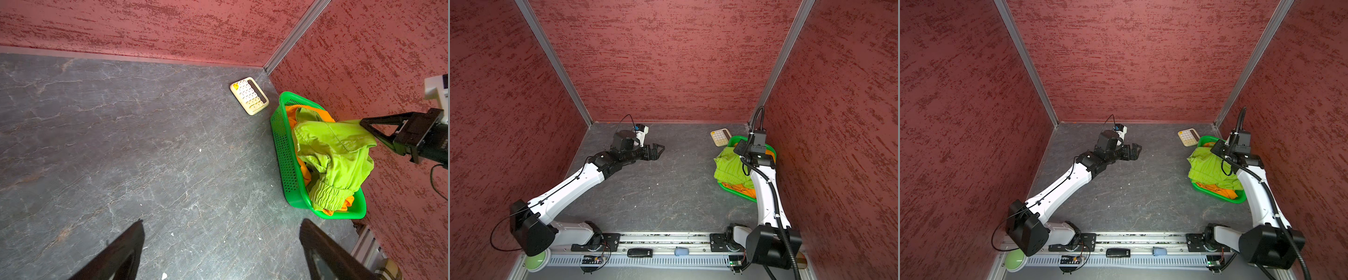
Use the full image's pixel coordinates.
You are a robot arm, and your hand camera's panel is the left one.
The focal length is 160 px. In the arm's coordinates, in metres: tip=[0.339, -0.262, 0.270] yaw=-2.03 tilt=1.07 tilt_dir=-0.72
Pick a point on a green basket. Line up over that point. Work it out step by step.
Green basket: pixel (283, 148)
Where the gripper would land: (159, 238)
Gap right in the image ≈ 0.310 m
Gap up in the image ≈ 0.223 m
Image right, in the arm's axes = (cos(yaw), sin(yaw)) = (cos(-2.03), sin(-2.03)) = (-0.443, -0.896)
Image up, in the arm's axes = (-sin(yaw), cos(yaw)) = (0.896, -0.443)
Move = gap right × image right + gap up × image up = 0.310 × (-0.443, -0.896) + 0.223 × (0.896, -0.443) = (0.062, -0.377) m
Goal = tip + move = (0.339, -0.262) + (0.062, -0.377) = (0.401, -0.639) m
Distance to move = √(0.062² + (-0.377)²) = 0.382 m
Lined up before the move (within 0.02 m)? 0.382 ≥ 0.02, so no
